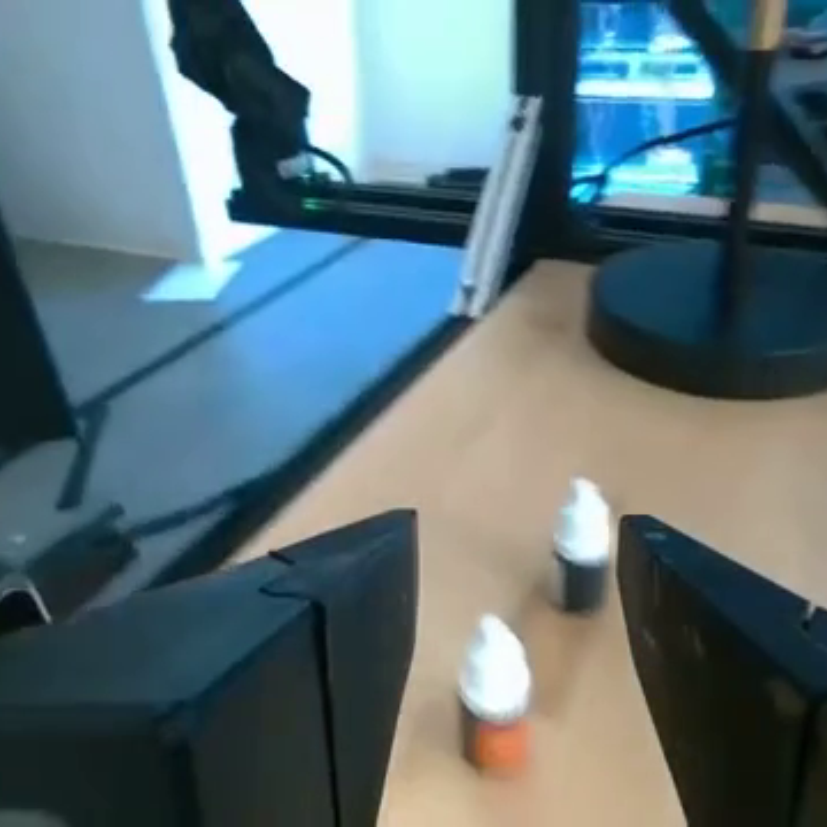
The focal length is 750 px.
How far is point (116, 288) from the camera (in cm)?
267.7
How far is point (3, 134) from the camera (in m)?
2.898
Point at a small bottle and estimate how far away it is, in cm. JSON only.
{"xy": [497, 669], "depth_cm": 19.3}
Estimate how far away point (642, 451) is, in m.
0.338
